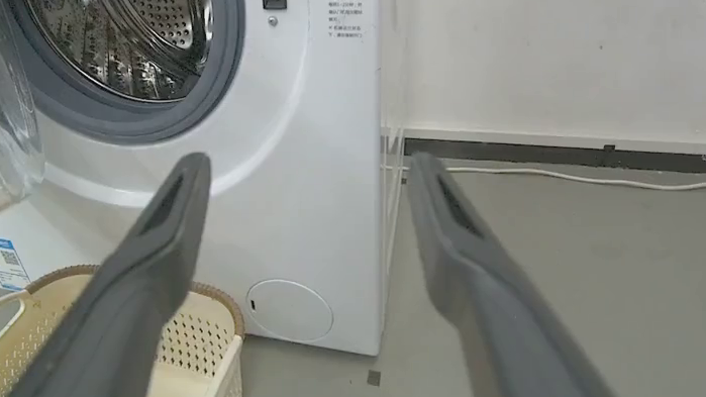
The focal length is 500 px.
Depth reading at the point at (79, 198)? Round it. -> The camera depth at the point at (79, 198) is 60 cm.
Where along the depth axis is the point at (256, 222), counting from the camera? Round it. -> The estimated depth of the point at (256, 222) from the camera is 56 cm.
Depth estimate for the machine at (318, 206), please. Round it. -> From where the picture was taken, the machine at (318, 206) is about 53 cm away.
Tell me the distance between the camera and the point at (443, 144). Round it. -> In this image, the depth of the point at (443, 144) is roughly 107 cm.
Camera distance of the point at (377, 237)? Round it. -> In this image, the depth of the point at (377, 237) is roughly 55 cm.
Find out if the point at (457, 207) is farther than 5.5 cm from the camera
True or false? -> true
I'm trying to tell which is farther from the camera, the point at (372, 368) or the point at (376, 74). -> Depth comparison of the point at (372, 368) and the point at (376, 74): the farther is the point at (372, 368).
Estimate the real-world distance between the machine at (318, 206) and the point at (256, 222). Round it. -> The estimated distance from the point at (256, 222) to the machine at (318, 206) is 8 cm.
